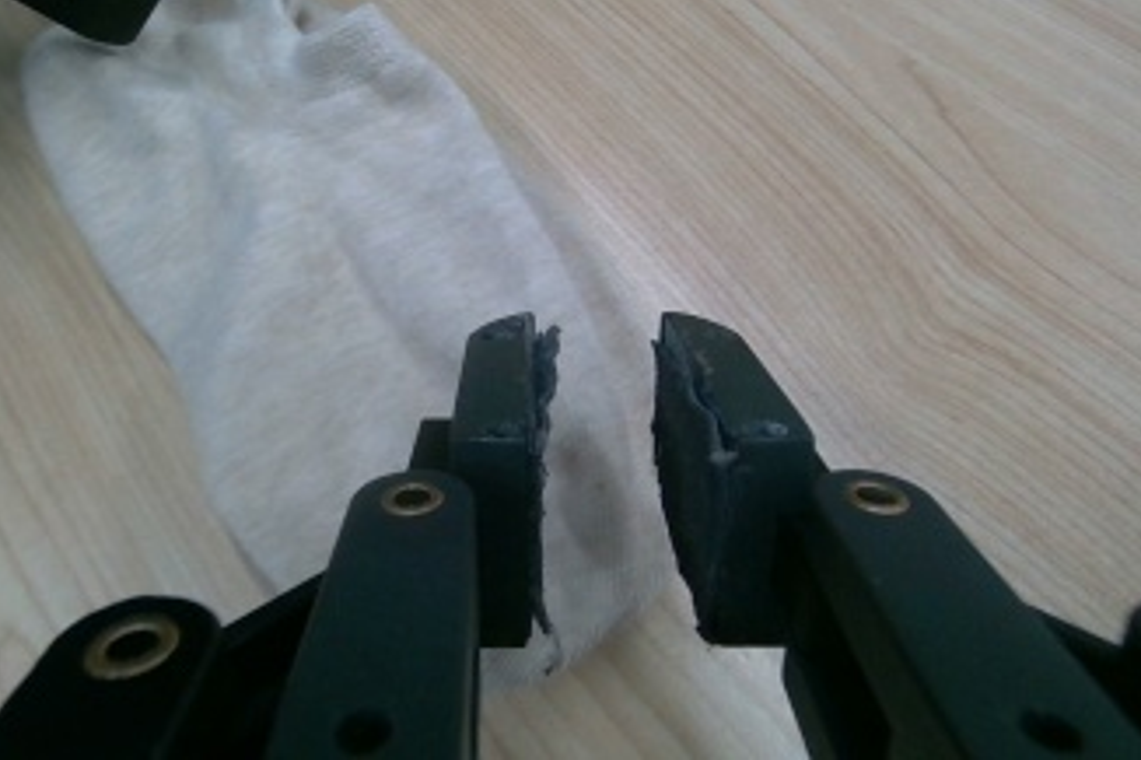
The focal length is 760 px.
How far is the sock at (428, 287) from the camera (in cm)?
16.1
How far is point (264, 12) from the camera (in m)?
0.187
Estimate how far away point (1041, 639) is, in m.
0.053
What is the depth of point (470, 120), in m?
0.164
